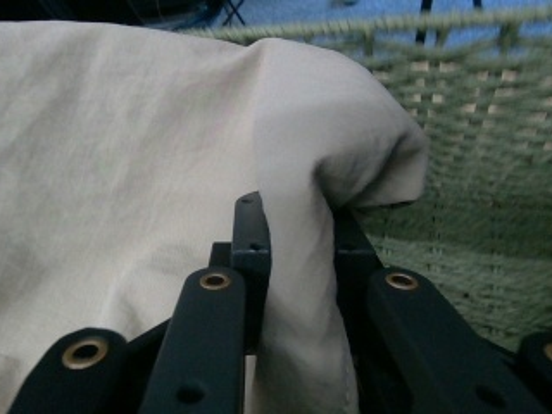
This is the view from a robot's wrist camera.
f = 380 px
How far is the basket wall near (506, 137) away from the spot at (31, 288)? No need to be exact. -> I'd say 0.21 metres.
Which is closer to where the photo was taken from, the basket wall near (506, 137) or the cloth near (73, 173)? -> That's the cloth.
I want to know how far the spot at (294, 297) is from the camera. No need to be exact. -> It's 0.07 metres away.
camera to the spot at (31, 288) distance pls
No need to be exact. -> Close to 0.12 metres.
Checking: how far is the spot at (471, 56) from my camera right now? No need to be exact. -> Somewhere near 0.15 metres.
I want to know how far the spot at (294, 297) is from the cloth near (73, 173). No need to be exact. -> That's roughly 0.10 metres.
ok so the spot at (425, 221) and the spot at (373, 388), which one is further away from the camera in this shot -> The spot at (425, 221), I'd say.
